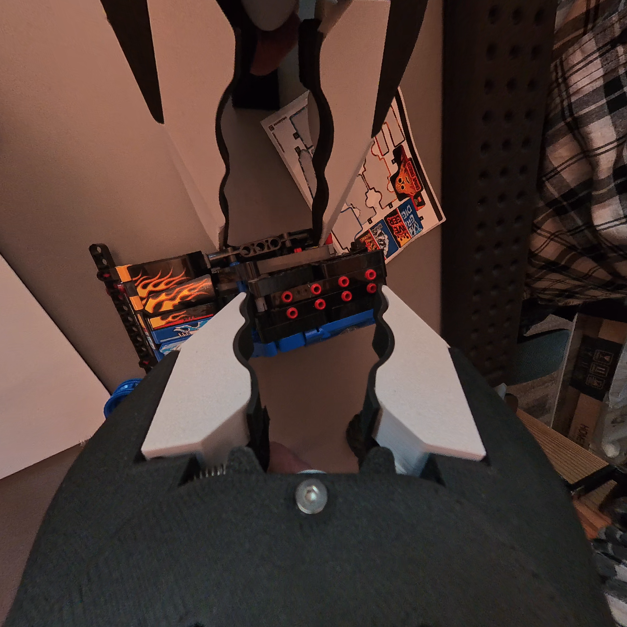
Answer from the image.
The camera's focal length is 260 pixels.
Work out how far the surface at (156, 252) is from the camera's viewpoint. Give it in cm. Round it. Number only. 19
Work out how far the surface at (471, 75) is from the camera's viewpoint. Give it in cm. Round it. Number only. 20
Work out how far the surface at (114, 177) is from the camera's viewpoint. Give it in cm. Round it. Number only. 17
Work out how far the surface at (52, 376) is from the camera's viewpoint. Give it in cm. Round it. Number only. 19
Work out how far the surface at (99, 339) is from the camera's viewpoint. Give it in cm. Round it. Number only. 19
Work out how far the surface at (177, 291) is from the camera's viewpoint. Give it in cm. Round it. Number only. 14
